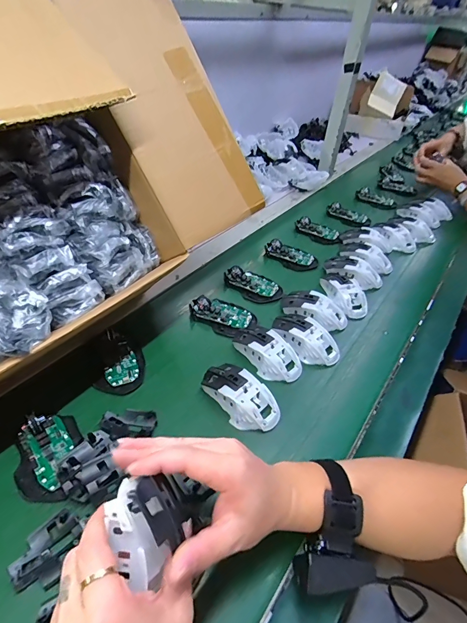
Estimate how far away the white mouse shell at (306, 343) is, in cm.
55.8
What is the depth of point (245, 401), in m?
0.455
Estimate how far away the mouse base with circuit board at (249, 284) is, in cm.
66.1
